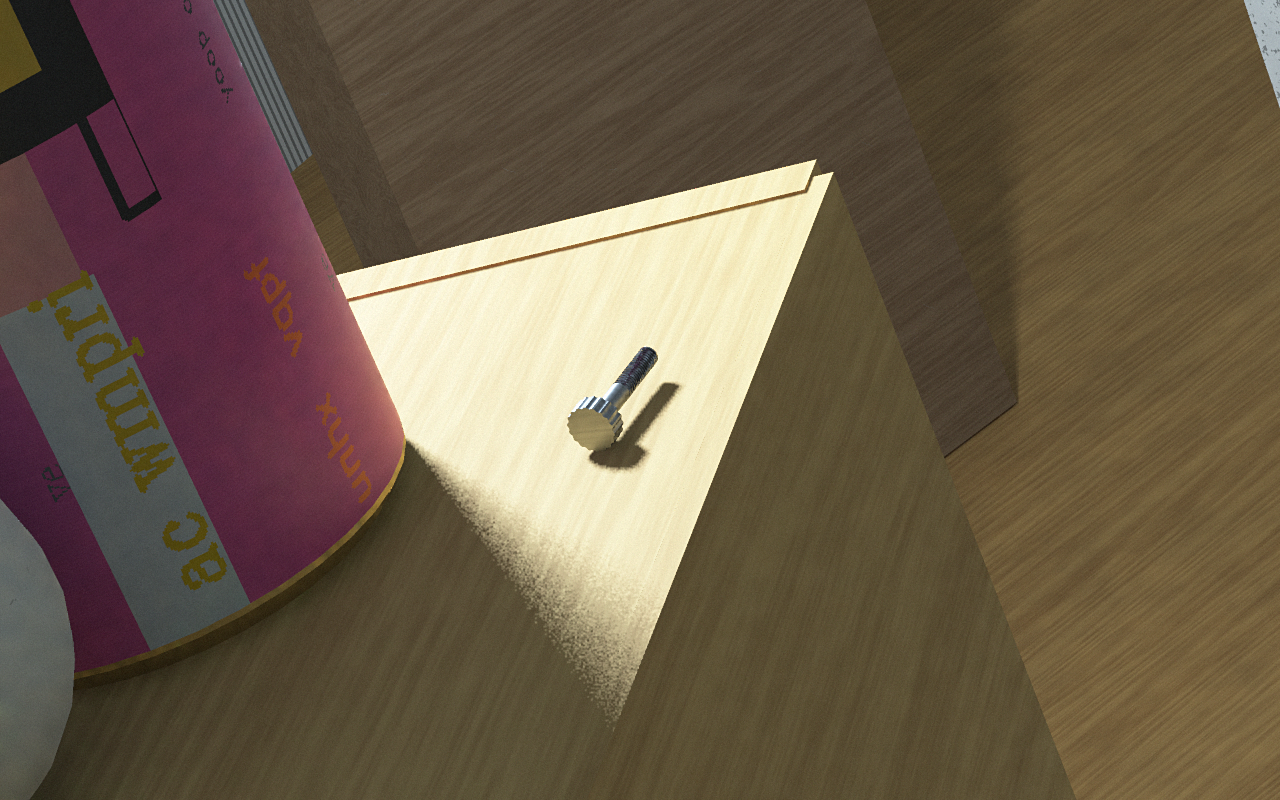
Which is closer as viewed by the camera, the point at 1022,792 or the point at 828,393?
the point at 828,393

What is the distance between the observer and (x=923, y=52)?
4.38 metres

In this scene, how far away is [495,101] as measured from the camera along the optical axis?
10.735 ft

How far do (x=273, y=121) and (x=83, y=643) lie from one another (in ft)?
13.72

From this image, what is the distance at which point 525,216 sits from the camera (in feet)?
10.84

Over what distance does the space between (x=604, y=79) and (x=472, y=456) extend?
108.00 inches

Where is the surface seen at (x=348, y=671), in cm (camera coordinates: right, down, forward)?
(-3.8, 3.5, 55.4)

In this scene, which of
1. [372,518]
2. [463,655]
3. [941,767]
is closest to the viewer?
[463,655]

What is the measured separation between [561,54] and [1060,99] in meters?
0.97

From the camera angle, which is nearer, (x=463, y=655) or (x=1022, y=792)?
(x=463, y=655)

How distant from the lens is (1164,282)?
3.73 m

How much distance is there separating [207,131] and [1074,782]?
2.58 meters

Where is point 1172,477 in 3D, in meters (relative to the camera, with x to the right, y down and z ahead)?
(0.426, 0.062, 3.425)

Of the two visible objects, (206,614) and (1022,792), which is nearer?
(206,614)

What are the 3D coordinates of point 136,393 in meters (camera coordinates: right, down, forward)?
(-0.065, -0.001, 0.555)

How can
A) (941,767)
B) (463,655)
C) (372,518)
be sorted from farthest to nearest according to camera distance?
(941,767), (372,518), (463,655)

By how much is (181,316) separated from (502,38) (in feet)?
8.94

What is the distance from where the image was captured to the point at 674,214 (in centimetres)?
64.3

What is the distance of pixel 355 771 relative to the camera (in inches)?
20.86

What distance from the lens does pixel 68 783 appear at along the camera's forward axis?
555 mm

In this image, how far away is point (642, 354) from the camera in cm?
59.3

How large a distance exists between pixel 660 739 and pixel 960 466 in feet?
10.02

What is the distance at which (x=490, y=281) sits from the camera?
64.8 centimetres
